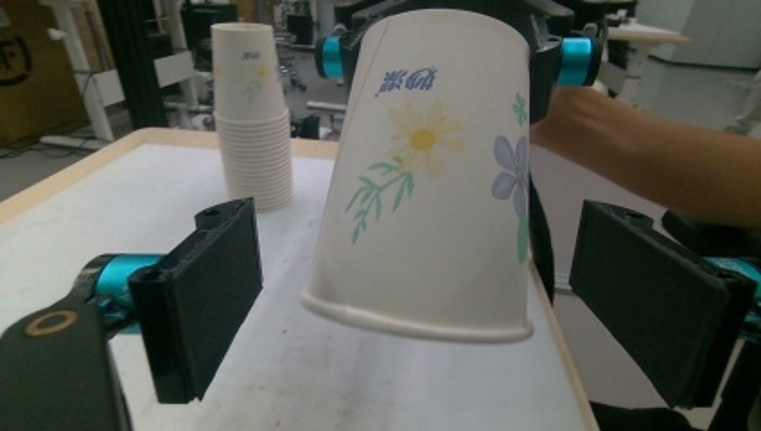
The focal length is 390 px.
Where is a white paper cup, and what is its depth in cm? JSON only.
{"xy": [250, 99], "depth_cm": 36.1}
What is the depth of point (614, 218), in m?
0.087
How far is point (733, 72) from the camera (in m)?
4.347
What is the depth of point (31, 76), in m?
1.870
